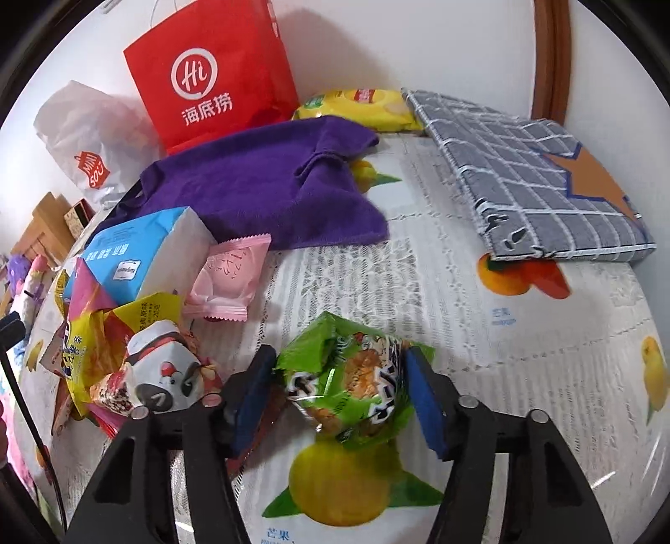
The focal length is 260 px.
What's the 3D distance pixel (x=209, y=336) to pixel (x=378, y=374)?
The vector from pixel (x=209, y=336) to pixel (x=378, y=374) has a length of 0.120 m.

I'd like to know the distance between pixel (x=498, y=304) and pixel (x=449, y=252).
The 3D distance between pixel (x=498, y=304) and pixel (x=449, y=252) comes to 0.051 m.

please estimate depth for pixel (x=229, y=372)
From the look of it, pixel (x=229, y=372) is 0.140 m from the camera.

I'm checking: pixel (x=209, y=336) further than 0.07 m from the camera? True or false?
True

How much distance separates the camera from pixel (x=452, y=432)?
Looking through the camera, pixel (x=452, y=432) is about 0.064 m away.

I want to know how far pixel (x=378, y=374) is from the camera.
The depth at pixel (x=378, y=374) is 0.099 m.

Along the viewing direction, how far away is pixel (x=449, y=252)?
Pixel (x=449, y=252) has a depth from the camera of 0.167 m.

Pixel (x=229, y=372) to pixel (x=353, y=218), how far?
Pixel (x=229, y=372) and pixel (x=353, y=218) are 0.134 m apart.

